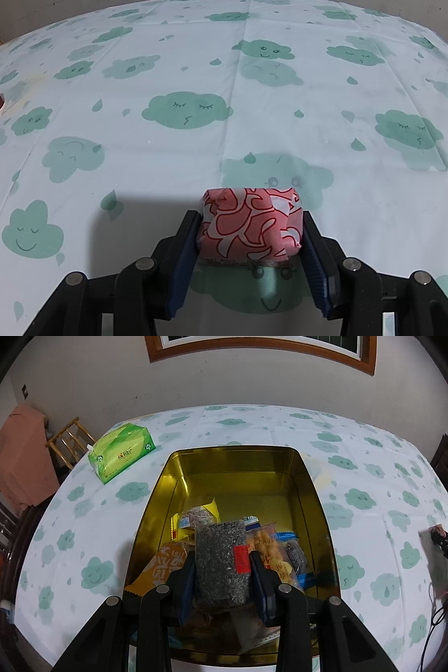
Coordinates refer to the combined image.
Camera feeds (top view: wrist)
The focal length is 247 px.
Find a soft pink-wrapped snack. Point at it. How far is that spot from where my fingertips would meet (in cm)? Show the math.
Where the fingertips would meet: pixel (248, 219), depth ≈ 12.9 cm
Soft pink-wrapped snack: pixel (251, 224), depth ≈ 10.0 cm
Ahead = object depth − fingertip depth = 10.0 − 12.9 = -2.9 cm
Right of the fingertips ≈ 0.1 cm
Down from the fingertips ≈ -0.6 cm
Straight-line distance = √(ahead² + right² + down²) = √((-2.9)² + 0.1² + (-0.6)²) = 3.0 cm
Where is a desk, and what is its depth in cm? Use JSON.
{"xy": [210, 75], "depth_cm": 21.6}
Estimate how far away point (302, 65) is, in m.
0.23
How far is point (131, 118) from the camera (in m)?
0.18
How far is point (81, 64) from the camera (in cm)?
25.1
